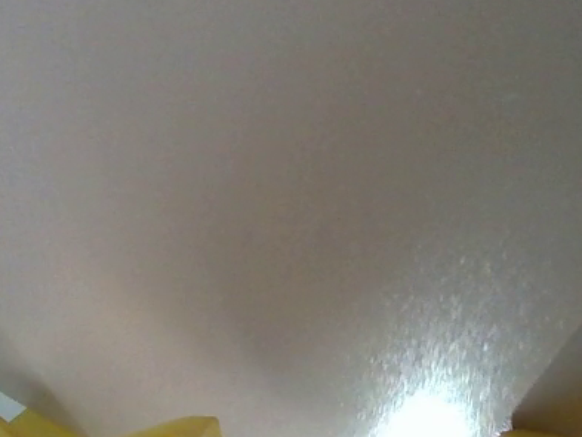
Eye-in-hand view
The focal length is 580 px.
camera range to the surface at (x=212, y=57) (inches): 2.8
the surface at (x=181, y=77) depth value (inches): 3.0
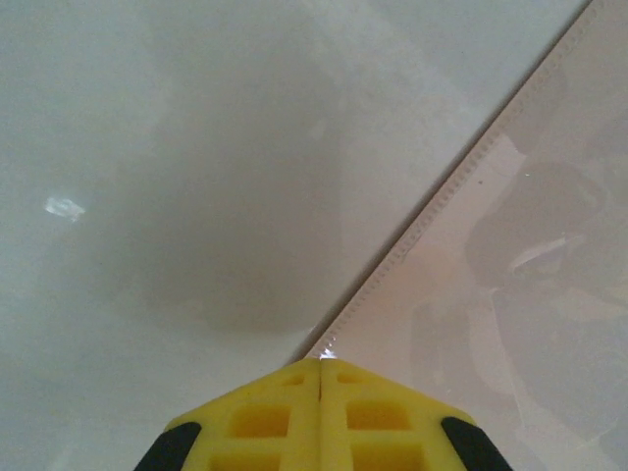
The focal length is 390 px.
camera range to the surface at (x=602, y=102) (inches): 3.6
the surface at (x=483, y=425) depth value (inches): 5.2
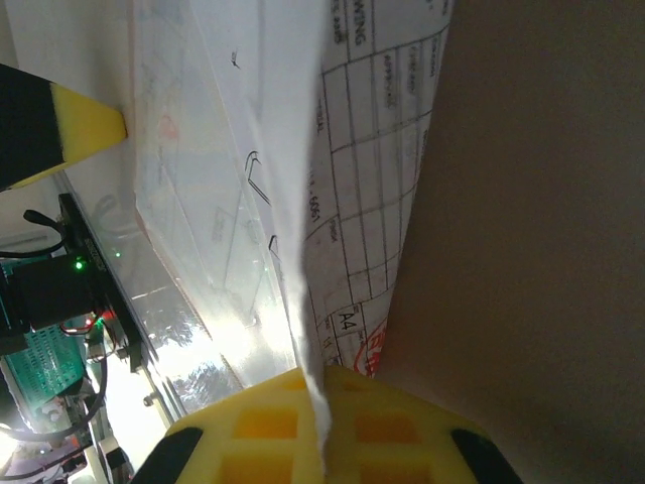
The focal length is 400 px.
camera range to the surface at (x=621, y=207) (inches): 2.2
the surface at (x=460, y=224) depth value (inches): 3.1
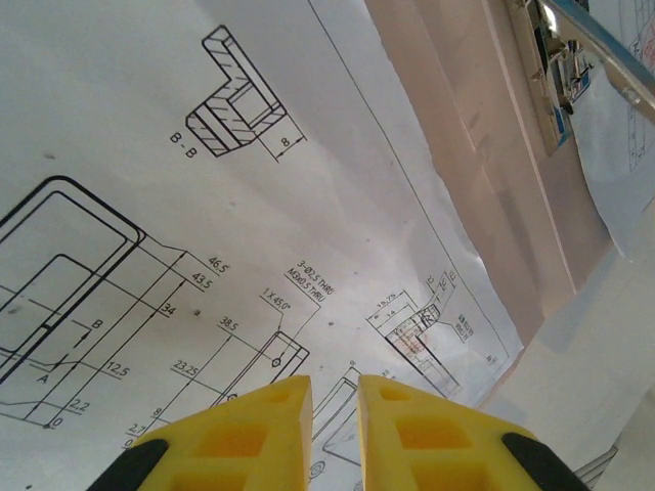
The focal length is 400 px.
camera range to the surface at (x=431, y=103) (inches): 4.3
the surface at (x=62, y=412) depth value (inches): 3.5
